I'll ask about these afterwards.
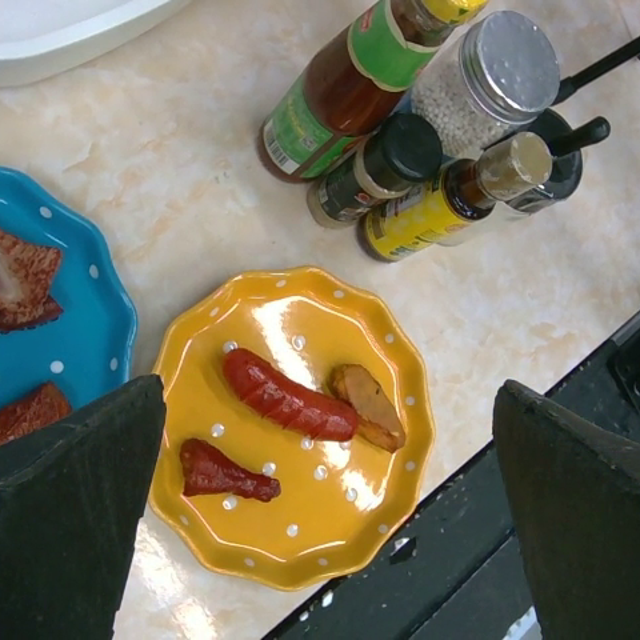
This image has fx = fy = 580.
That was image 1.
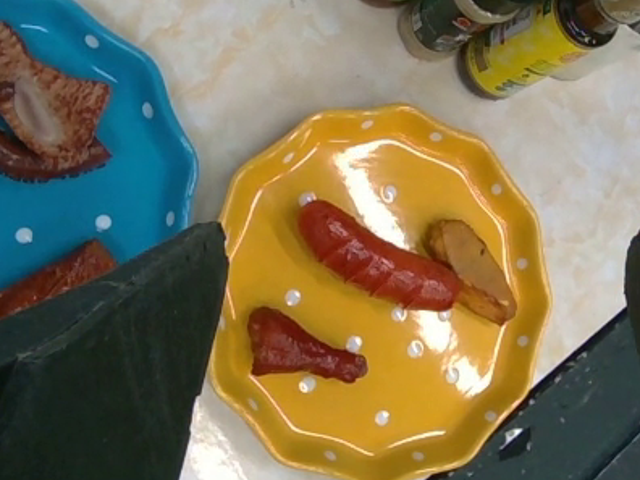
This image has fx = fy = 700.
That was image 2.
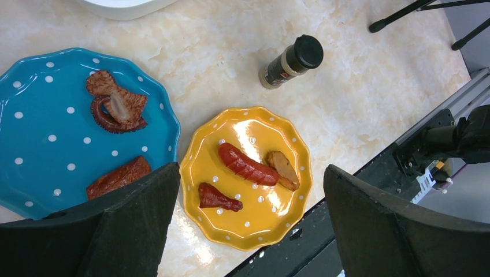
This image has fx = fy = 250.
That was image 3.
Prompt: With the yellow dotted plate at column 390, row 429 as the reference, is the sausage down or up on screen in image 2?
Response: up

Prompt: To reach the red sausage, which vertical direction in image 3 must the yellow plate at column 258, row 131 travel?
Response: down

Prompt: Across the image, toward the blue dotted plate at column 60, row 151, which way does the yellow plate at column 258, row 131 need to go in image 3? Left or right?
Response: left

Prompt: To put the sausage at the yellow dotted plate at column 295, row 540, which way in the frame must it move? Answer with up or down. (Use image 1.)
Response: down

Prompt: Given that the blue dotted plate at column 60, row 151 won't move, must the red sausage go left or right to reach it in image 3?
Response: left

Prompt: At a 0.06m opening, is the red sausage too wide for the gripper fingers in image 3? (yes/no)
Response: no

